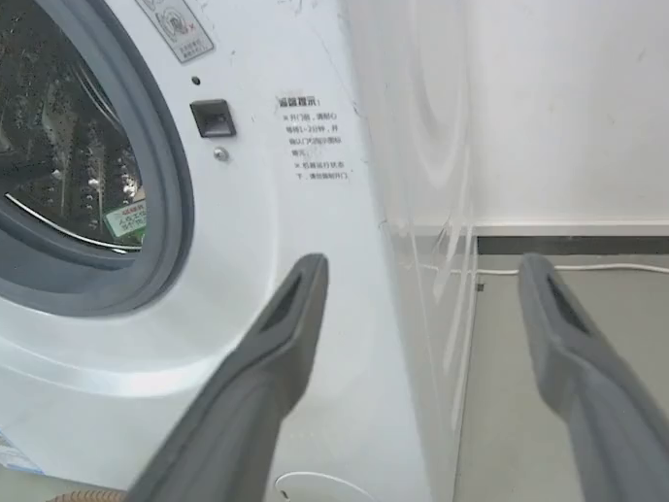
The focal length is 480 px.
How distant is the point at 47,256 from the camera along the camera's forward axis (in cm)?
50.7

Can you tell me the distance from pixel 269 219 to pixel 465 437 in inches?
17.47

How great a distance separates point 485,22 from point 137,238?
538 millimetres

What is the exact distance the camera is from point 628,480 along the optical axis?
5.9 cm

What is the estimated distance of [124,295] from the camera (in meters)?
0.41

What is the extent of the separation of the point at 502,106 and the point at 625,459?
28.84 inches

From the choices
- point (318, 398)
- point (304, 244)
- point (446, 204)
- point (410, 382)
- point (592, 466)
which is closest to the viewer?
point (592, 466)

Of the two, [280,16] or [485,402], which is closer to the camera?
[280,16]

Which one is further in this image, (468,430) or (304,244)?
(468,430)

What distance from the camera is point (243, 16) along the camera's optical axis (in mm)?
226

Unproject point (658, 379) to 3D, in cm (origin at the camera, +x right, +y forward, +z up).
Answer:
(43.5, 58.2, -17.5)

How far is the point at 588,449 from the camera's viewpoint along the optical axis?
0.07 m

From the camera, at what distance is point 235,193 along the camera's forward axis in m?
0.32

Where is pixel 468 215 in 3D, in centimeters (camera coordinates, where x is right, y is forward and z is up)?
(19.5, 67.6, 5.3)

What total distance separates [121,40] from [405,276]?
0.699ft

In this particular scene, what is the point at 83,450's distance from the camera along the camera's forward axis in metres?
0.59

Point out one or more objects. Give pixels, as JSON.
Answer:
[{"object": "cable", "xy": [666, 270]}]

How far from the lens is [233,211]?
12.80 inches
